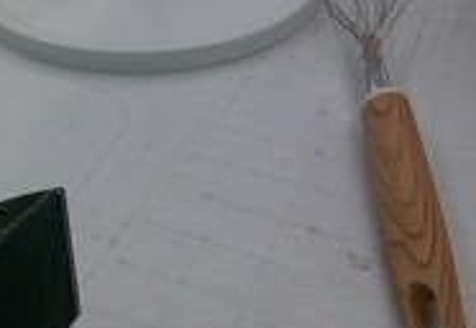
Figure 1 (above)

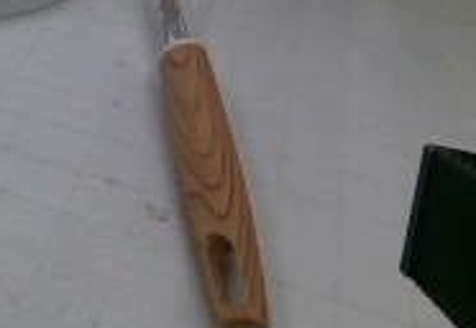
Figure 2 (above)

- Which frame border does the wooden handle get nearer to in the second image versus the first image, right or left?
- Left
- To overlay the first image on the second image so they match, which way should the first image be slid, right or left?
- Left
